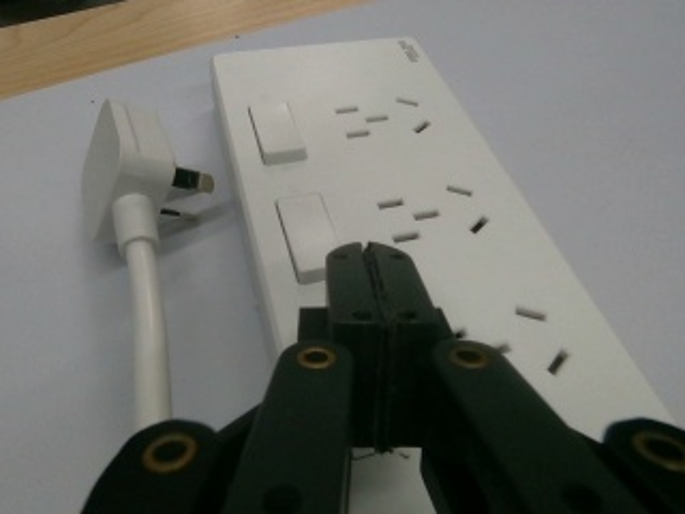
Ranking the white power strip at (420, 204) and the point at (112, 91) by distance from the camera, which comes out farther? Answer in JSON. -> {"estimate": "point at (112, 91)"}
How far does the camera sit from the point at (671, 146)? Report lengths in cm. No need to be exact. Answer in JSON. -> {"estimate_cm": 21}
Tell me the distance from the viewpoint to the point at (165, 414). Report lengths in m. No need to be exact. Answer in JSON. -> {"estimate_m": 0.09}
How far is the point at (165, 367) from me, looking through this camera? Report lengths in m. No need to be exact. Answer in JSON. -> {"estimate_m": 0.10}
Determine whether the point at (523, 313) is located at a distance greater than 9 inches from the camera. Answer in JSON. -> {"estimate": false}
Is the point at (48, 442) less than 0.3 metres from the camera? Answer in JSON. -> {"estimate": true}
